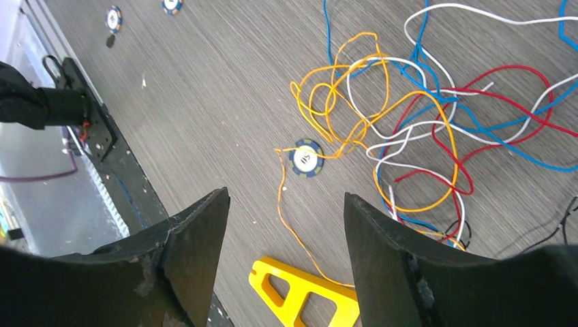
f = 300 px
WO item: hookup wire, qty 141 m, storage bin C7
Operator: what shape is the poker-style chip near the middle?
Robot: It's a round, flat disc.
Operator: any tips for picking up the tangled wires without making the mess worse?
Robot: Grip one loose end and lift slowly so the loops can slide free instead of pulling tight.
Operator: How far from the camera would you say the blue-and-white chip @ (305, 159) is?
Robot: Approximately 0.307 m.
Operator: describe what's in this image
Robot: A dark gripper is over a wood-look surface with a tangle of coloured wires, a few round poker-style chips and a yellow piece with cutouts, with another robot arm partly visible at the left.
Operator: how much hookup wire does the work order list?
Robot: It lists 141 m of hookup wire.
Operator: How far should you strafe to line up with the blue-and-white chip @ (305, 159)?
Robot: Right 0.018 m.
